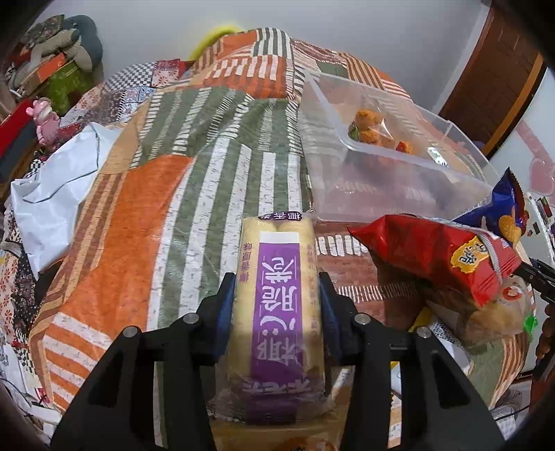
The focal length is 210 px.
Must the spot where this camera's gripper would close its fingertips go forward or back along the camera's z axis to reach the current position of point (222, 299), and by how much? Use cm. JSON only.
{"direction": "back", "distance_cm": 4.0}

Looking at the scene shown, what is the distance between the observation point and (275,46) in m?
0.411

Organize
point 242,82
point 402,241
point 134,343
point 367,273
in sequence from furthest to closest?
point 242,82, point 367,273, point 402,241, point 134,343

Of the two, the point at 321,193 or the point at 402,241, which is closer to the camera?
the point at 402,241

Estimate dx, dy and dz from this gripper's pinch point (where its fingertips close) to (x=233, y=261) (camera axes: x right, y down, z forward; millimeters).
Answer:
(-29, -10, 6)

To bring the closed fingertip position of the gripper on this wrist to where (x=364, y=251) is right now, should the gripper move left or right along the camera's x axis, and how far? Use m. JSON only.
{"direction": "right", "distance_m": 0.065}

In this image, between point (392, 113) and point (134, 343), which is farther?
point (392, 113)

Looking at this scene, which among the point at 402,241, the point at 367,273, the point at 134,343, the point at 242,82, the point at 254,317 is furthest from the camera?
the point at 242,82

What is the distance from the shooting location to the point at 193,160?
0.172 meters

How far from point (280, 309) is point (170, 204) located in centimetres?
10.8

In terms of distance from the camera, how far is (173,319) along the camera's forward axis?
107 millimetres

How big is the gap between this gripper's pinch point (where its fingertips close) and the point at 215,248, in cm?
4.7

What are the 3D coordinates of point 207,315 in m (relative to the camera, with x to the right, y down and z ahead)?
(-0.029, 0.038, 0.080)

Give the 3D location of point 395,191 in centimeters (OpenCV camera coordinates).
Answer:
(8.2, -2.3, 13.2)

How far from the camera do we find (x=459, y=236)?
0.263ft

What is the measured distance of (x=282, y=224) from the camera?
0.411 feet

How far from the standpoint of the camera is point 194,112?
0.209 meters

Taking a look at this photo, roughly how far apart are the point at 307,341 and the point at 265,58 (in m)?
0.534

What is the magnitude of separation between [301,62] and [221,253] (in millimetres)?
512

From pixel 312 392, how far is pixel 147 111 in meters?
0.328

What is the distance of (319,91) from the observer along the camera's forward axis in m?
0.148

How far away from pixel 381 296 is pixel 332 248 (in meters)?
0.050

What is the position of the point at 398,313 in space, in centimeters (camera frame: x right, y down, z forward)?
(8.3, 6.2, 12.2)

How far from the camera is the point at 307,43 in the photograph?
0.518m

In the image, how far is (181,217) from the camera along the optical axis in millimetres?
139

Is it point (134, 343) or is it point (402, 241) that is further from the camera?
point (402, 241)

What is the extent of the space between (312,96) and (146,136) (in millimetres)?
195
